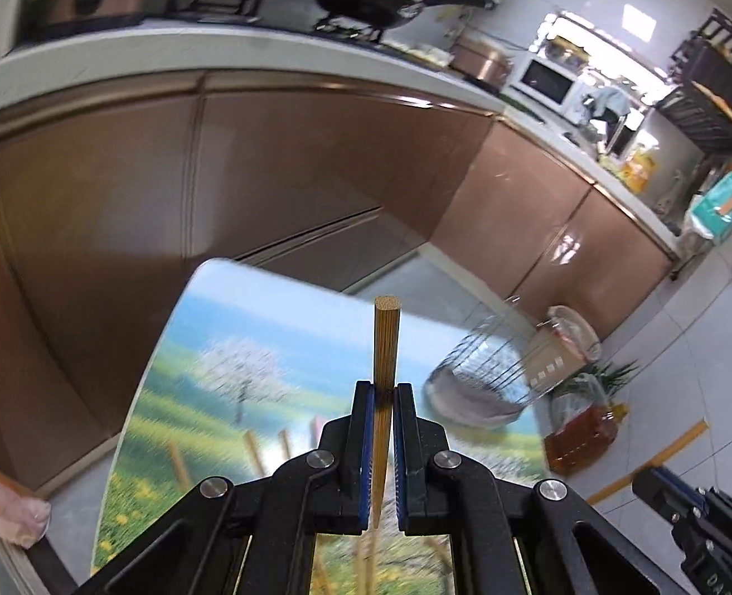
is the surface at (x=480, y=208) behind the surface at (x=420, y=550) depth-wise
Reply YES or NO.
Answer: YES
closest to cam between the surface at (x=572, y=375) and the surface at (x=403, y=89)?
Answer: surface at (x=403, y=89)
What is the depth value of the surface at (x=256, y=298) (meters)? A rough figure will do. Digits only.
Answer: 0.49
State how much farther from the camera the surface at (x=389, y=246) is than the surface at (x=272, y=128). Report lengths in meters. A rough figure will do. Digits only.
Answer: 0.75
Estimate the distance that separates the surface at (x=420, y=550) and the surface at (x=480, y=208). Report lengths in meters. A rough figure will do. Digits only.
Answer: 1.28
